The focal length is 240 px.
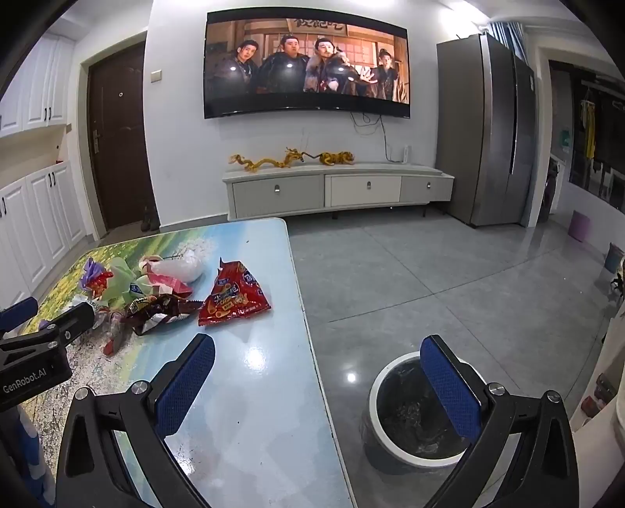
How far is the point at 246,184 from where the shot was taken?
135.6 cm

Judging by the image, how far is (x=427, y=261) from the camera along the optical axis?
126.0 cm

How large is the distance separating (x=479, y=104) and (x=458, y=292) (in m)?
1.511

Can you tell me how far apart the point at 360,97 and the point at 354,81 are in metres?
0.137

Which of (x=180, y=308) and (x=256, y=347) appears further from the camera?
(x=180, y=308)

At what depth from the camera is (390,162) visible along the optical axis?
1840 mm

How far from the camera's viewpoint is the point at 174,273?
0.283m

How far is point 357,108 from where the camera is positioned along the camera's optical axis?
4.859ft

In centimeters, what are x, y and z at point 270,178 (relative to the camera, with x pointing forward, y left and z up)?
(138.2, 28.4, 53.7)

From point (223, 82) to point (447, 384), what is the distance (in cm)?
175.6

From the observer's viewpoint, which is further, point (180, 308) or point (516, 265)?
point (516, 265)

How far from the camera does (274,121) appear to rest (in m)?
1.443

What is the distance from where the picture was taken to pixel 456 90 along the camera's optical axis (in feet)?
4.488

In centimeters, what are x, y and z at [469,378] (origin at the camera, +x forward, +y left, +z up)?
(6.8, -5.5, -4.0)

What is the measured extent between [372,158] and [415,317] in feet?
4.597

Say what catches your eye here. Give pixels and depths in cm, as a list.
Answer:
- bin (375, 395): 36.6 cm

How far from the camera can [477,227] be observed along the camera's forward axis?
1.733 meters

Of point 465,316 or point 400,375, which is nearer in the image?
point 400,375
